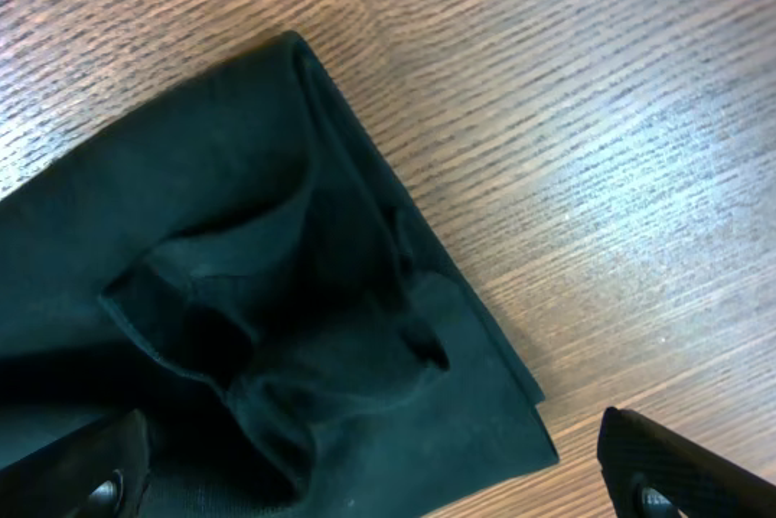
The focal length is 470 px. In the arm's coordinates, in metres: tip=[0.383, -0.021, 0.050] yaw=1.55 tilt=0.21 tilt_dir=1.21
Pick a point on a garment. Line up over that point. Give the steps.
Garment: at (208, 280)
Going straight down, the gripper lands at: (350, 290)
Offset right in the picture ≈ -0.040 m
Offset up in the picture ≈ 0.007 m
Picture right, in the arm's axes = (cos(yaw), sin(yaw)) = (cos(1.55), sin(1.55)) = (0.021, 1.000)
Picture up, in the arm's axes = (-sin(yaw), cos(yaw)) = (-1.000, 0.021)
Move = offset right * picture right + offset up * picture up = -0.040 * (0.021, 1.000) + 0.007 * (-1.000, 0.021) = (-0.008, -0.040) m
Goal = tip + move = (0.383, -0.021) + (-0.008, -0.040) = (0.375, -0.061) m
Length of the move = sqrt((-0.008)^2 + (-0.040)^2) = 0.041 m
Lined up to begin with (within 0.02 m)? 0.041 >= 0.02, so no
